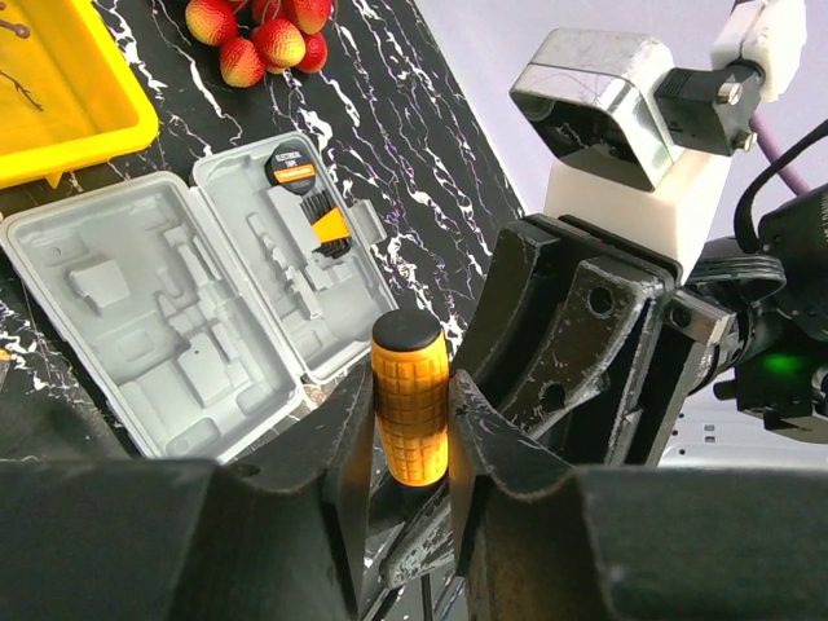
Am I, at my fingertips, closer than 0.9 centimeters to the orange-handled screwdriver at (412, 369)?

no

